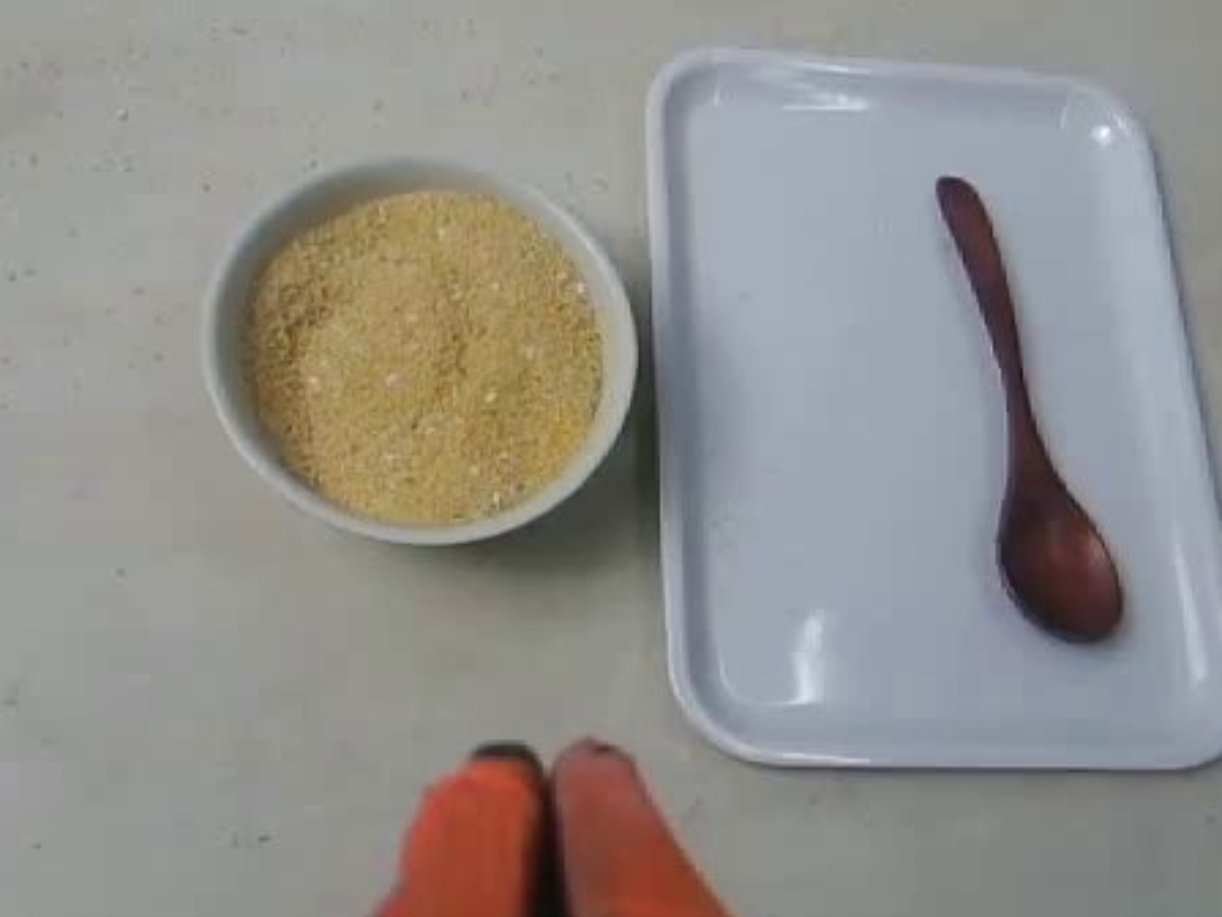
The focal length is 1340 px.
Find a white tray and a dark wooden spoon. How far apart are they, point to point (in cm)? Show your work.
White tray: pixel (816, 435), depth ≈ 46.2 cm
Dark wooden spoon: pixel (1021, 421), depth ≈ 46.0 cm
Gap across the image ≈ 6.9 cm
Depth gap = 46.2 - 46.0 = 0.2 cm
Total distance = √(gap across the image² + depth gap²) = √(6.9² + 0.2²) = 6.9 cm
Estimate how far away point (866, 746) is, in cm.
42.2
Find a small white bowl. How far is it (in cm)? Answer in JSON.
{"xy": [230, 298], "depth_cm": 39.5}
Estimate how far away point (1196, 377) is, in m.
0.487
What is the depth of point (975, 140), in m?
0.511
